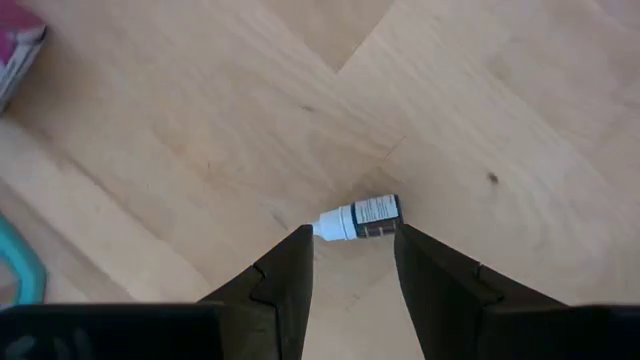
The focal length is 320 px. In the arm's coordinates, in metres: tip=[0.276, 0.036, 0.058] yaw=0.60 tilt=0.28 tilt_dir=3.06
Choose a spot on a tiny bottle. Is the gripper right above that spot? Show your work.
Tiny bottle: at (357, 217)
Where the gripper would land: (365, 203)
Offset right in the picture ≈ -0.003 m
Offset up in the picture ≈ -0.006 m
Picture right, in the arm's axes = (cos(yaw), sin(yaw)) = (cos(0.60), sin(0.60)) = (0.825, 0.565)
Picture up, in the arm's axes = (-sin(yaw), cos(yaw)) = (-0.565, 0.825)
Move = offset right × picture right + offset up × picture up = -0.003 × (0.825, 0.565) + (-0.006) × (-0.565, 0.825) = (0.001, -0.007) m
New position = tip + move = (0.276, 0.036) + (0.001, -0.007) = (0.277, 0.029) m
Distance to move = √(0.001² + (-0.007)²) = 0.007 m
Lined up (within 0.02 m)? 0.007 < 0.02, so yes
